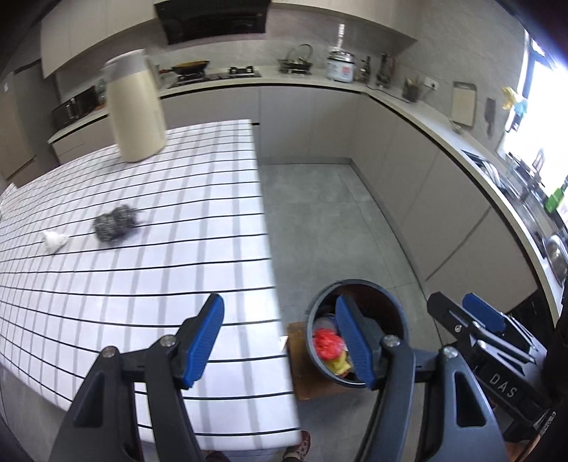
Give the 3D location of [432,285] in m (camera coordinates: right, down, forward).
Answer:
(0.957, 0.266, 1.064)

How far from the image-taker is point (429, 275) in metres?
1.09

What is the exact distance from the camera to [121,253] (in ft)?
0.83

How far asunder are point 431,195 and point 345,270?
0.71 meters

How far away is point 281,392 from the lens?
0.17 metres

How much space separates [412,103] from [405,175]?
0.82 m

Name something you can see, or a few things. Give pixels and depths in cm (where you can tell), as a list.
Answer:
- brown mat [302, 384]: 52.8 cm
- grey steel-wool scrubber [115, 222]: 24.5 cm
- small white crumpled scrap [53, 242]
- white tiled counter [142, 249]: 26.0 cm
- cream jug [135, 107]: 31.3 cm

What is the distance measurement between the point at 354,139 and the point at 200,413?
6.913ft

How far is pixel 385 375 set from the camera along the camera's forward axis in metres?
0.06

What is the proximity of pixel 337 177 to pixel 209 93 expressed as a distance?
131.9cm

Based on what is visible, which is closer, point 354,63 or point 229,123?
point 229,123

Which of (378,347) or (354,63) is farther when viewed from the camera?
(354,63)

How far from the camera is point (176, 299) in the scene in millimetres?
221

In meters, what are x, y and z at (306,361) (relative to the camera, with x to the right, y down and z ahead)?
(0.087, 0.352, 0.568)

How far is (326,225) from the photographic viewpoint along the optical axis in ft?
4.96

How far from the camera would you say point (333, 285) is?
0.46m

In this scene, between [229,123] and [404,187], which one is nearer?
[229,123]

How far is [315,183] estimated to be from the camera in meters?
1.80
